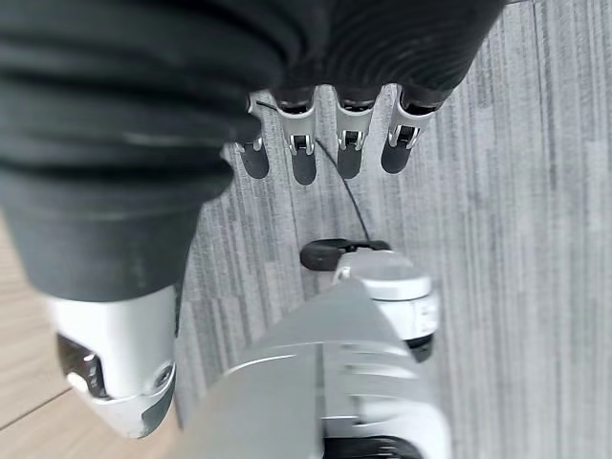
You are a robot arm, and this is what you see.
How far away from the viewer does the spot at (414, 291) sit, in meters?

0.340 m

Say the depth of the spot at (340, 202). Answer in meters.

0.628 m

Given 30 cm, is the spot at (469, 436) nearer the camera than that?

Nope

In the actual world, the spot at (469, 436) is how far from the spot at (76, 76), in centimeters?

86.4 cm

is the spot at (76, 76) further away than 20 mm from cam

Yep

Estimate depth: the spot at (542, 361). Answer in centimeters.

61.8 cm

